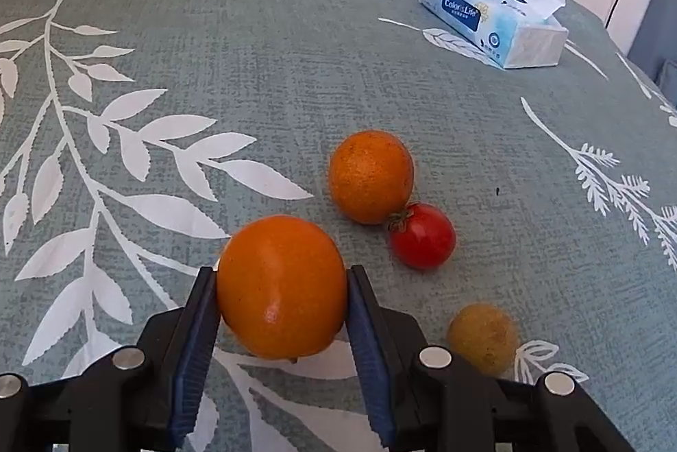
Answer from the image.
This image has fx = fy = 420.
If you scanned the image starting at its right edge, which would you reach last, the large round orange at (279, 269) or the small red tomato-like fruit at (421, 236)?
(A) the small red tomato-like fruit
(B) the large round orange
B
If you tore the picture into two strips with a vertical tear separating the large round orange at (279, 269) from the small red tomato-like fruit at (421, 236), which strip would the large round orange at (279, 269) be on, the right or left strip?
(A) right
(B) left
B
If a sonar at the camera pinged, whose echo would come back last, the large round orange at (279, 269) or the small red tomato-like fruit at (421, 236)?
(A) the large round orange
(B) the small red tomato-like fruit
B
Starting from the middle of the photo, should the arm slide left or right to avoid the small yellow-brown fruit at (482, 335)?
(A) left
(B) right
A
